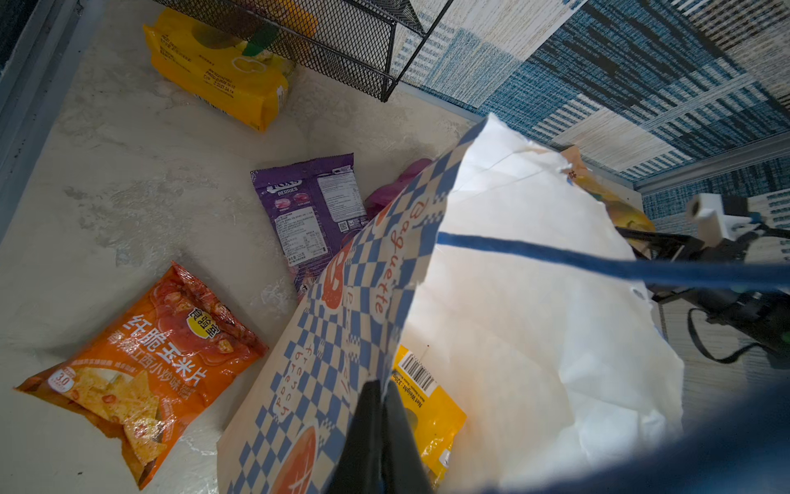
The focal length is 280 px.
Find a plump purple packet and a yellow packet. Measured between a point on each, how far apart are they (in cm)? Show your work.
Plump purple packet: at (308, 192), depth ≈ 35.2 cm
Yellow packet: at (196, 54), depth ≈ 29.9 cm
Gap in the image plane ≈ 17.1 cm
Depth gap = 35.2 - 29.9 = 5.3 cm
Distance = √(gap in the image plane² + depth gap²) = √(17.1² + 5.3²) = 17.9 cm
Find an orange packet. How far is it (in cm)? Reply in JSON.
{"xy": [154, 369], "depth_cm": 25.5}
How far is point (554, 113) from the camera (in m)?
0.557
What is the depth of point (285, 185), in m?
0.347
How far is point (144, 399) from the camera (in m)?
0.246
